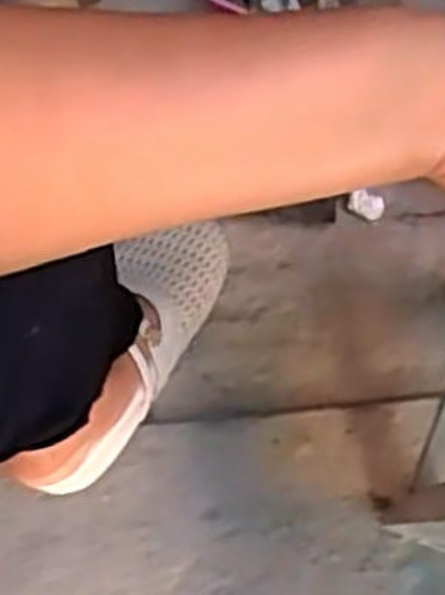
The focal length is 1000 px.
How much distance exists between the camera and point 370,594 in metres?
0.781

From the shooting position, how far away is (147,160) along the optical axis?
0.318 metres

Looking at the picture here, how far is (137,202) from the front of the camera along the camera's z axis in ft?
1.066

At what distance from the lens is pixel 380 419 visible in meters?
0.811

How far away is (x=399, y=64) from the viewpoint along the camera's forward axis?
0.324m

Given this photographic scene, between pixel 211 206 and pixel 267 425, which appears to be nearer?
pixel 211 206

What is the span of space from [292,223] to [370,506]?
249mm

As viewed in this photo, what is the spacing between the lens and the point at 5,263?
1.082 feet

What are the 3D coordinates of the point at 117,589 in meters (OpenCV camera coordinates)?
(-0.082, 0.230, 0.799)

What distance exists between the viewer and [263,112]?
12.66 inches

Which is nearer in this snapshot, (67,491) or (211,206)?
(211,206)

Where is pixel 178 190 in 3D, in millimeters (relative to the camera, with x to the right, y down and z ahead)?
(-14, -35, 326)

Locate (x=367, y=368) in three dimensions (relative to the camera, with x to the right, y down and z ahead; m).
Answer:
(0.120, 0.059, 0.825)

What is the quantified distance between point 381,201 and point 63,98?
1.925 feet

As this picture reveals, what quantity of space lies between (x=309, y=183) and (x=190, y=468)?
1.687 feet

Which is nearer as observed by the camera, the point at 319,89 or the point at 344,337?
the point at 319,89

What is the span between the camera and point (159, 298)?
800mm

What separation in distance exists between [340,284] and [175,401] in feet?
0.561

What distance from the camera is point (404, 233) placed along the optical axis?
2.799 ft

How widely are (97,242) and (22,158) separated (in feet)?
0.142

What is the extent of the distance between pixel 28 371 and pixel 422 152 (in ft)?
0.562
